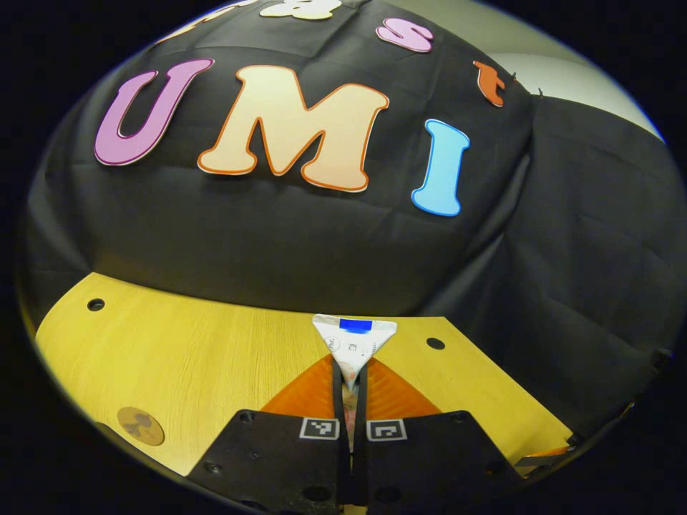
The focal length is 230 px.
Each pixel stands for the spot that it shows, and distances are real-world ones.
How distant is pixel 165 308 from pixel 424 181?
0.679 metres

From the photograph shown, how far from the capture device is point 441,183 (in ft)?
1.678

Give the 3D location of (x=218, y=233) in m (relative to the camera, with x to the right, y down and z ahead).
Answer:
(-0.253, -0.056, 0.413)

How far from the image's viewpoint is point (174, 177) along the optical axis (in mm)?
331

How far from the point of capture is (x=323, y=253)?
49.8cm

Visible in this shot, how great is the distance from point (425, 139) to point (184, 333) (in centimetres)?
70.9

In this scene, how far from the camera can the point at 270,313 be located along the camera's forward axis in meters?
0.491

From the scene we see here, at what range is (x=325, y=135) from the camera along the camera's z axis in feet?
1.303

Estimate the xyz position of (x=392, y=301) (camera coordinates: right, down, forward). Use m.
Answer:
(0.138, 0.141, 0.625)

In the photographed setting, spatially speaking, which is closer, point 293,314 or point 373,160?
point 373,160

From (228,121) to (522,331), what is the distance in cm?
98.2

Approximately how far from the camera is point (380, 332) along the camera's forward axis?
0.133m

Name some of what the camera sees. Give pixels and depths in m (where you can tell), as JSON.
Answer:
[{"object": "round cork coaster", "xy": [140, 426]}, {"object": "yellow wooden desktop", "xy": [205, 357], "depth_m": 0.313}, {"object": "toothpaste tube", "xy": [355, 342], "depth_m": 0.129}]

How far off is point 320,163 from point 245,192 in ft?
0.527

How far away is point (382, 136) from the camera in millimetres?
432

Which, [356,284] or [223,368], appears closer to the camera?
[223,368]

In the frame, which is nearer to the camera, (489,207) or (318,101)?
(318,101)

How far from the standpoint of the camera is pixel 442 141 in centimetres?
46.8
